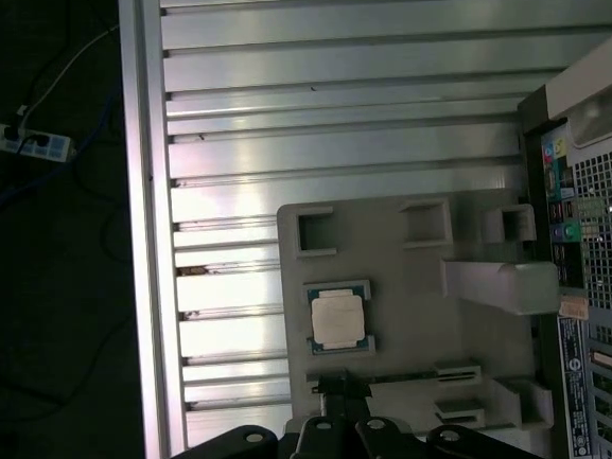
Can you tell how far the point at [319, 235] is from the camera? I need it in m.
0.368
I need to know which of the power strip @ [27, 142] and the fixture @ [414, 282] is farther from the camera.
power strip
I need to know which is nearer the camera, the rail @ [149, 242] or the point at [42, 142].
rail @ [149, 242]
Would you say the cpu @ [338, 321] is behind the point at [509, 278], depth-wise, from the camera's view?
Yes.
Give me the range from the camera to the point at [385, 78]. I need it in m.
0.383
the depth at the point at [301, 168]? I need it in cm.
37.8
